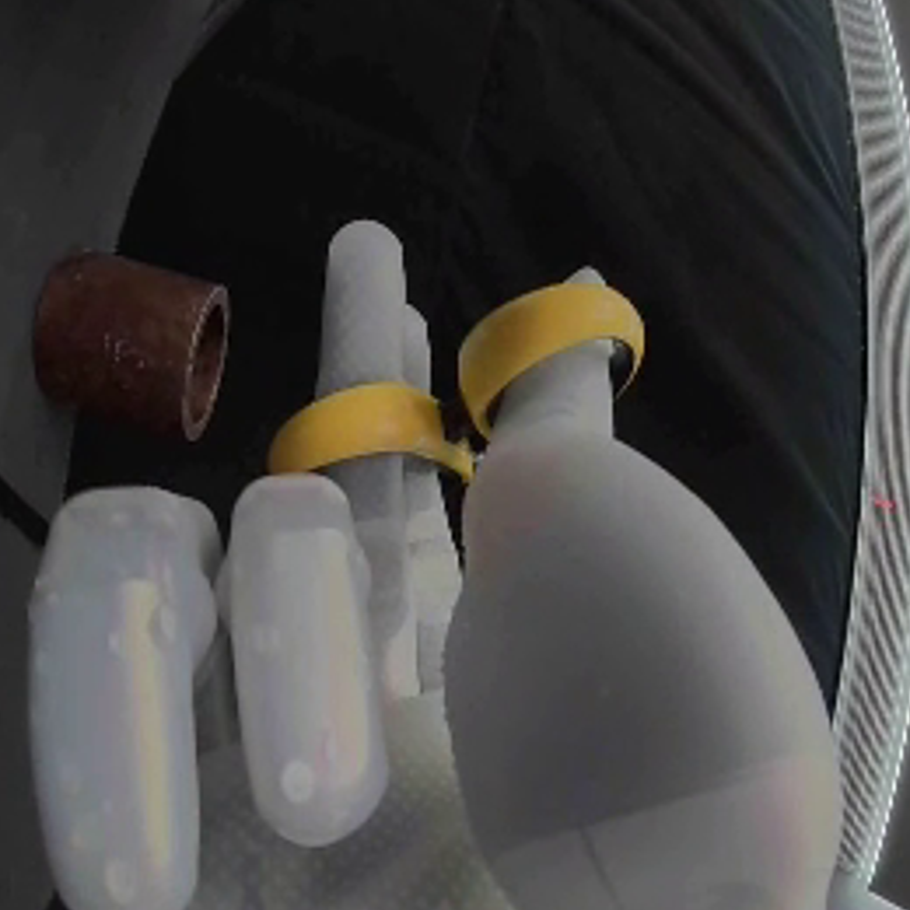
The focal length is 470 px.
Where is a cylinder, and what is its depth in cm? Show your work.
Location: (117, 341)
Edge pixels: (109, 417), (150, 268)
Apparent size = sqrt((150 - 109)^2 + (417 - 268)^2) = 155 px
Real size: about 7.6 cm
Depth = focal length * real size / apparent size = 470 * 7.6 / 155 = 23.0 cm
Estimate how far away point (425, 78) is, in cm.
66.1
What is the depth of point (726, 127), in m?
0.96
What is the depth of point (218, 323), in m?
0.28
